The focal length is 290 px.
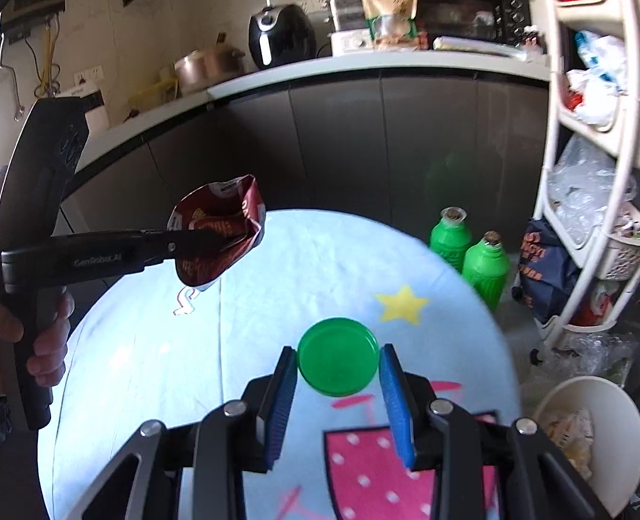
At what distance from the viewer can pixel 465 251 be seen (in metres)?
0.75

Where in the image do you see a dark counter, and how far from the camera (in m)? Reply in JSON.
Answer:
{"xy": [339, 124], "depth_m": 0.886}

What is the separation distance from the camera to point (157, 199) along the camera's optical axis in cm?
75.3

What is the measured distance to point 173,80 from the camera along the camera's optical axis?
114.1cm

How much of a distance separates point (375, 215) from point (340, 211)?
13.4 centimetres

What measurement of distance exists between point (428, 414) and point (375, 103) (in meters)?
0.93

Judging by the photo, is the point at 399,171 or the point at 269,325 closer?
the point at 269,325

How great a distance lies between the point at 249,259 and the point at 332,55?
3.346 ft

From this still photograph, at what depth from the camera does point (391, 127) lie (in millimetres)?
851

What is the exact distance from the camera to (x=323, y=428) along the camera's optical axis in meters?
0.18

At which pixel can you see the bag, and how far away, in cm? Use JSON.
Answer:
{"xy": [251, 206], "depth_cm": 18.6}

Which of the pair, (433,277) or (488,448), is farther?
(433,277)

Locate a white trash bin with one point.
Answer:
(615, 442)

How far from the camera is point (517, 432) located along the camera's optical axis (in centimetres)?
5.6

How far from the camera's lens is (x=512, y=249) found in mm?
999

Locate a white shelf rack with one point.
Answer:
(620, 166)

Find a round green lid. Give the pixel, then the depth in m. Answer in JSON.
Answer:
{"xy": [337, 364], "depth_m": 0.121}

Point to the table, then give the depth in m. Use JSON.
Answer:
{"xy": [161, 367], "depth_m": 0.250}

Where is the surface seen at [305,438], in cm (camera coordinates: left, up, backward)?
(1.2, -12.6, -17.7)

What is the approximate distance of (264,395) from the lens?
8.7 centimetres

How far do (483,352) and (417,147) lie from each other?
83.1 cm

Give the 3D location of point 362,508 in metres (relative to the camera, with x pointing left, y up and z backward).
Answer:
(-0.024, -0.155, -0.128)

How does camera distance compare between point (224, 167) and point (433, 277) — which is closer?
point (433, 277)
